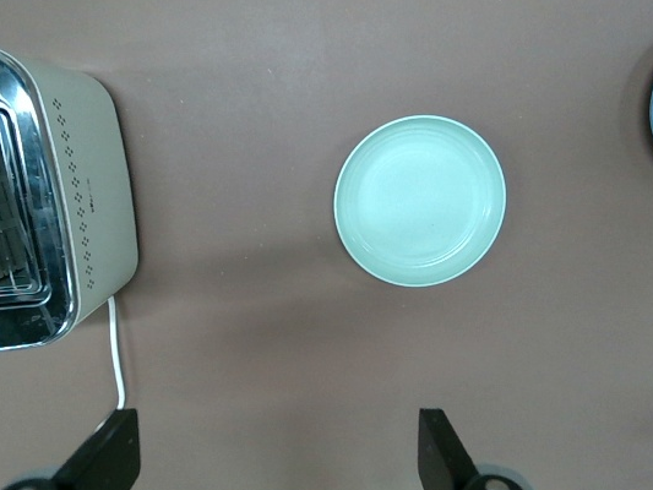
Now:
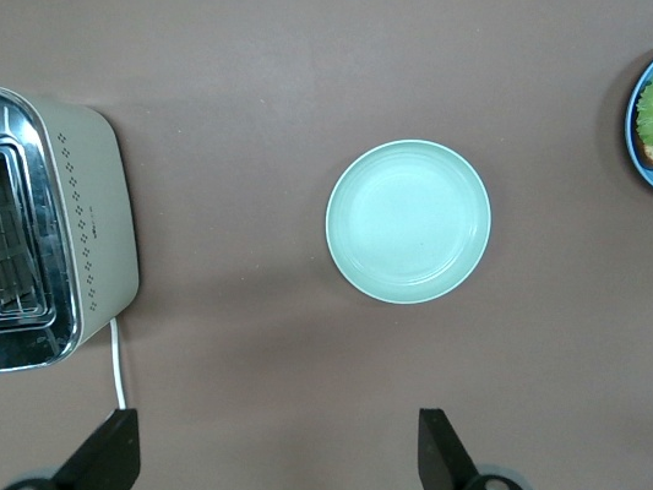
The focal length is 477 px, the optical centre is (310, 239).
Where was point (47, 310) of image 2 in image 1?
[42, 287]
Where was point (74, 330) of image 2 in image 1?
[70, 308]
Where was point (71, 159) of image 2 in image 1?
[67, 128]
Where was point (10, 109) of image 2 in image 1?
[1, 71]
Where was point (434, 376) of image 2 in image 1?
[440, 361]
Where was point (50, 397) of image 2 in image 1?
[46, 376]
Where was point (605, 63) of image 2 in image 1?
[633, 38]
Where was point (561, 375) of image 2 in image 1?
[570, 362]
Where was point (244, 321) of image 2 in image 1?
[247, 301]
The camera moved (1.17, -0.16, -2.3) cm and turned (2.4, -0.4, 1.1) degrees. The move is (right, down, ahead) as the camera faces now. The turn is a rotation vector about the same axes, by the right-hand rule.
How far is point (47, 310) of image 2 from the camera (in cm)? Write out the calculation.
In image 1: (42, 287)
Lens distortion: small
Without the rotation = (42, 287) rotated by (-2.4, 0.4, -1.1) degrees = (46, 312)
Shift in y = 312 - 310 = 2 px, too small to triangulate
Depth by eye ≈ 41.6 cm
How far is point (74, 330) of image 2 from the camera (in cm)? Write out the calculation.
In image 1: (70, 308)
Lens distortion: small
Without the rotation = (70, 308) rotated by (-2.4, 0.4, -1.1) degrees = (74, 333)
Shift in y = 333 - 330 = 3 px, too small to triangulate
Depth by eye ≈ 42.5 cm
